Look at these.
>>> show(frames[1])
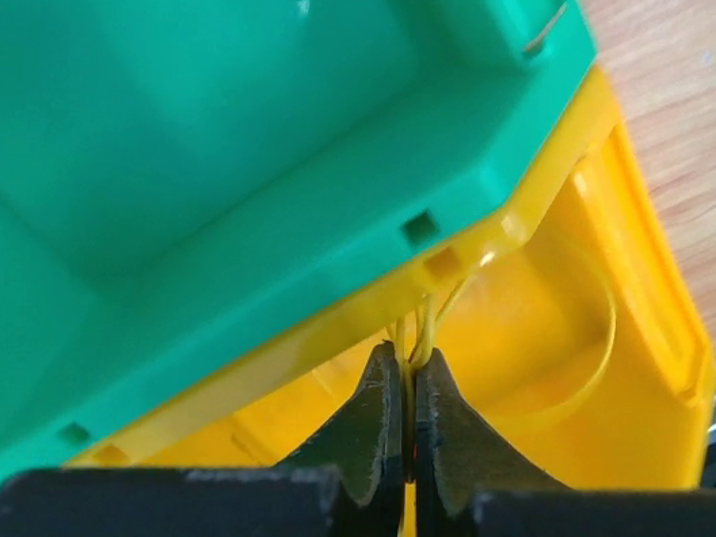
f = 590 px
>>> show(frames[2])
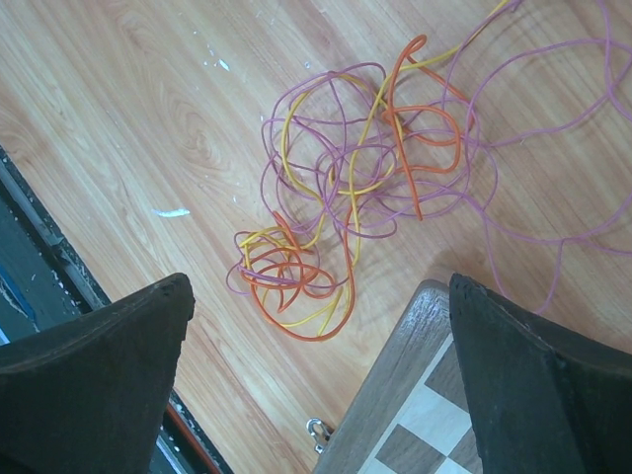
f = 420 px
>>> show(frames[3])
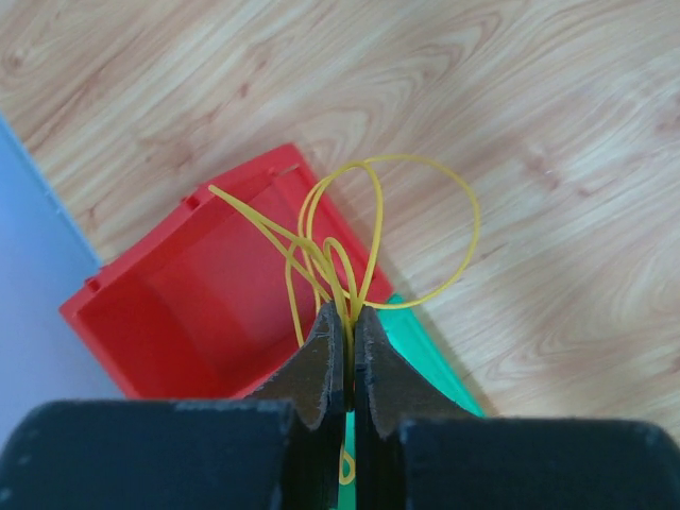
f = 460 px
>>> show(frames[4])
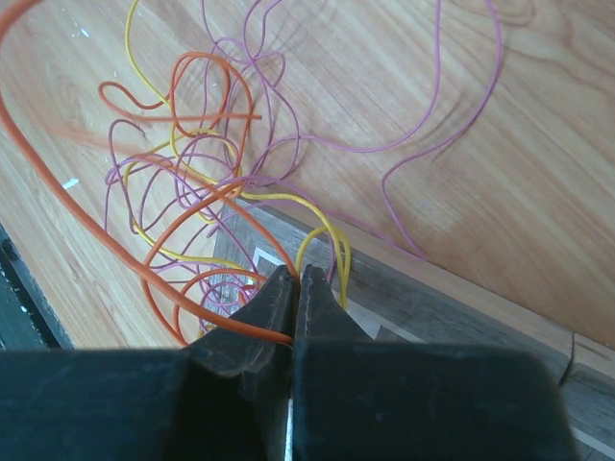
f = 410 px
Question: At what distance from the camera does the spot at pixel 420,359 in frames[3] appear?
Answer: 0.302 m

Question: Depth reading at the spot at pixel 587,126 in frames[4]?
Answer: 0.130 m

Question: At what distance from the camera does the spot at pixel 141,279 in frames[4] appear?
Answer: 0.269 m

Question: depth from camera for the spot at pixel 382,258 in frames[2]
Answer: 0.234 m

